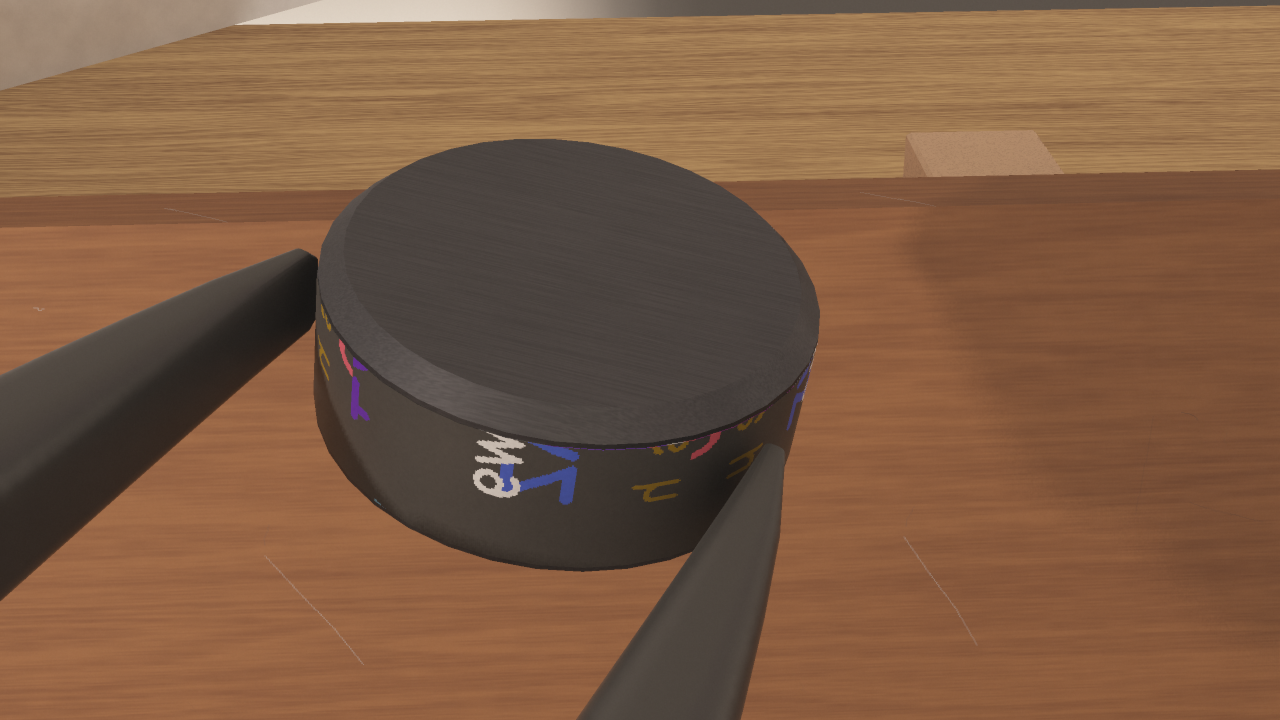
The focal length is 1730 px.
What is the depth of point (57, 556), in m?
0.482
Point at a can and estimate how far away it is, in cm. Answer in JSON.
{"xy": [557, 350], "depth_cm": 27.0}
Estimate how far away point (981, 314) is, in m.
0.459
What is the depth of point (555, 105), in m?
3.690
